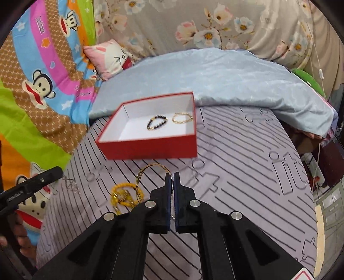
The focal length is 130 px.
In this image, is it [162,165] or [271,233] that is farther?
[162,165]

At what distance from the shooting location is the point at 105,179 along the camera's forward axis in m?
0.28

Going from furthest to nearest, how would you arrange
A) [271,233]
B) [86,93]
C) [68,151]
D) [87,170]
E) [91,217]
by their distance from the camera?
[86,93] > [68,151] > [87,170] > [91,217] > [271,233]

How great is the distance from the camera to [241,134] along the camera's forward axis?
0.977 feet

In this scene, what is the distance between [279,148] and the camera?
0.793 ft

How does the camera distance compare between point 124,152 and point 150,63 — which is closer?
point 124,152

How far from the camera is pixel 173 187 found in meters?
0.10

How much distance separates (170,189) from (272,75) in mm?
797

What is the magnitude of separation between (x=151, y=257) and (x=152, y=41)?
4.144 feet

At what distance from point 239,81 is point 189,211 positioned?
21.14 inches

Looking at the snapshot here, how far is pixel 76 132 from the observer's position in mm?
462

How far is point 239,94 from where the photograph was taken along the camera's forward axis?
14.83 inches

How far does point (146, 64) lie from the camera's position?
87.2cm

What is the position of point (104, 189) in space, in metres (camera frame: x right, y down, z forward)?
(-0.155, 0.100, 0.262)

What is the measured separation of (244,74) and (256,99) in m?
0.24

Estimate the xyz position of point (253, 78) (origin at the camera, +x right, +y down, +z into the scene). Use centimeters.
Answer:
(35.7, -29.3, 46.1)

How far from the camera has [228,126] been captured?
32.6cm

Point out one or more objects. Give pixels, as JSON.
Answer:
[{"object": "gold bangle", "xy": [142, 179]}]
